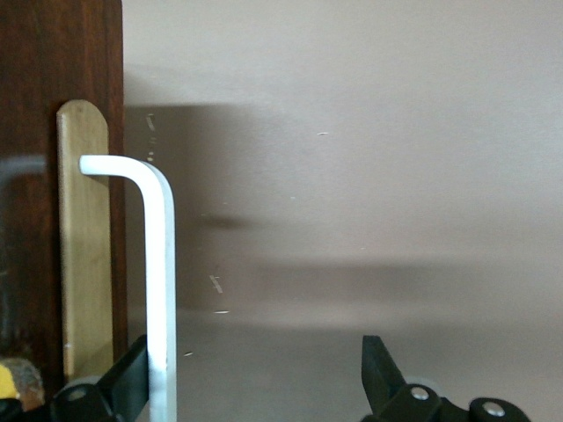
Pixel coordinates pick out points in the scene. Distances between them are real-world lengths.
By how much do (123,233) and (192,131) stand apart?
12.6 cm

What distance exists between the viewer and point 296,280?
0.907 ft

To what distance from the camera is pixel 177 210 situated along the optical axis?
27.8cm

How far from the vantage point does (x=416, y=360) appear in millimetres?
275

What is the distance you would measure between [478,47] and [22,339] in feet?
1.051

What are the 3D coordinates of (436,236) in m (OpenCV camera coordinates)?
(0.119, 0.017, 0.265)

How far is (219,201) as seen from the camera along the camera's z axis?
27.5 centimetres

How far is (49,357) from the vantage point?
0.423 ft

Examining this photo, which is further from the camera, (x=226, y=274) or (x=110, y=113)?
(x=226, y=274)

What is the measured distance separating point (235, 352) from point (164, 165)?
0.166 meters

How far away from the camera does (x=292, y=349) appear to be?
11.08 inches

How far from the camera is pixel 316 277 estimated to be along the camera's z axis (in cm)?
27.5

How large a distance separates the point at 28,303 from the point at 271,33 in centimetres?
23.6

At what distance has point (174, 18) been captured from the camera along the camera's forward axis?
26.6cm

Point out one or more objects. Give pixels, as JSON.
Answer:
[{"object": "handle", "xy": [157, 281]}]

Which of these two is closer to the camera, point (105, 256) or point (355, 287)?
point (105, 256)

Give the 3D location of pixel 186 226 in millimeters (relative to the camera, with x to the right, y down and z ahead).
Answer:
(-80, 9, 279)
